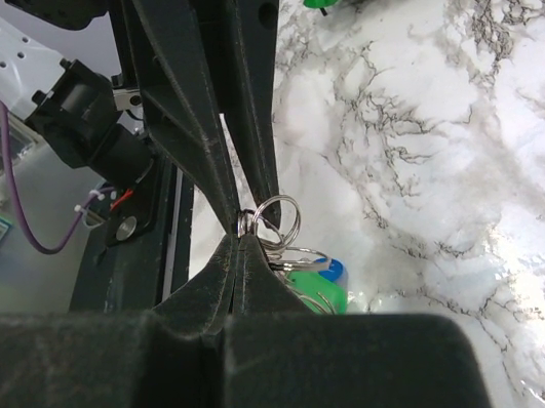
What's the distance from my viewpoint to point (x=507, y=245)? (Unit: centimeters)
22.5 centimeters
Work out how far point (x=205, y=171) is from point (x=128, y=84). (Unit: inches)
2.6 inches
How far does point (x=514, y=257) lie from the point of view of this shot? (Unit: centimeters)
22.0 centimeters
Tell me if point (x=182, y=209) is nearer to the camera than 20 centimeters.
No
